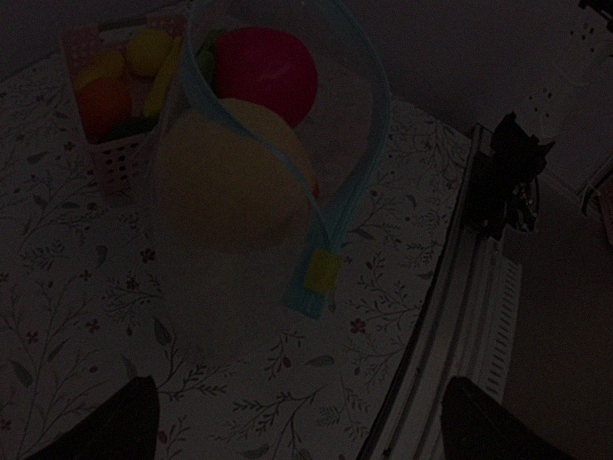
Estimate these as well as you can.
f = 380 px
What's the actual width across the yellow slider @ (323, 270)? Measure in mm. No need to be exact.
11 millimeters.

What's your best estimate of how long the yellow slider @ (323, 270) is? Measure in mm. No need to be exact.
16 millimeters.

